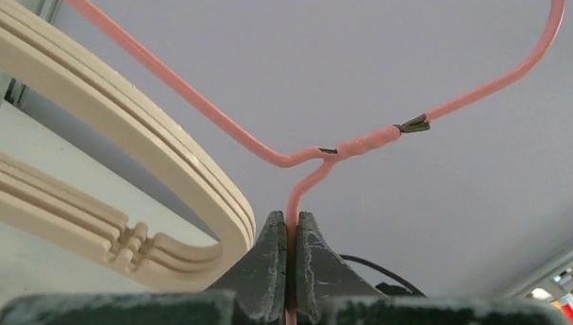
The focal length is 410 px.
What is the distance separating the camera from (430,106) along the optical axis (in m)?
0.69

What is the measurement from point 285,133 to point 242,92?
0.356 ft

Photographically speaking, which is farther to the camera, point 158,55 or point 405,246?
point 405,246

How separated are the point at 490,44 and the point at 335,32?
246 millimetres

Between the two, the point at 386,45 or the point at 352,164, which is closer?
the point at 386,45

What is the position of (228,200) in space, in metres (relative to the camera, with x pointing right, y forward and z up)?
(-0.035, 0.248, -0.023)

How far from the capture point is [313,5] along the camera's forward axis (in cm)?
65.0

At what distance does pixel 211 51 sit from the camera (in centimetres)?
70.7

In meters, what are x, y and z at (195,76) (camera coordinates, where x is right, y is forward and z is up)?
(-0.161, 0.731, 0.152)

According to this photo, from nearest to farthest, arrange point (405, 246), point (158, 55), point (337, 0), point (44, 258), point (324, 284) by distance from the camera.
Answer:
point (324, 284)
point (44, 258)
point (337, 0)
point (158, 55)
point (405, 246)

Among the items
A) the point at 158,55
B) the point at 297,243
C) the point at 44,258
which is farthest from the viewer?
the point at 158,55

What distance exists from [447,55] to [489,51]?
0.209ft

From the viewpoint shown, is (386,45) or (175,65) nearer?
(386,45)

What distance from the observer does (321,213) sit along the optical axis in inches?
32.23

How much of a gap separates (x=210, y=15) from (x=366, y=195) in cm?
43.0

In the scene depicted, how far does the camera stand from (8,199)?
0.23 metres

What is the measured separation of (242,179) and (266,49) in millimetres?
258

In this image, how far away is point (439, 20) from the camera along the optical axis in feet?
2.07

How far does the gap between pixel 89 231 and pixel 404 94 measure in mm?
565

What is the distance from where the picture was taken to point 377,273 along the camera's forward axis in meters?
0.86

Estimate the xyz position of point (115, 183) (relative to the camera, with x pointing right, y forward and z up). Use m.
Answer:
(-0.320, 0.768, -0.040)

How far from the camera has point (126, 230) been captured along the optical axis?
27.3 cm

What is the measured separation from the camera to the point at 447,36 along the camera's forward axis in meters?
0.64
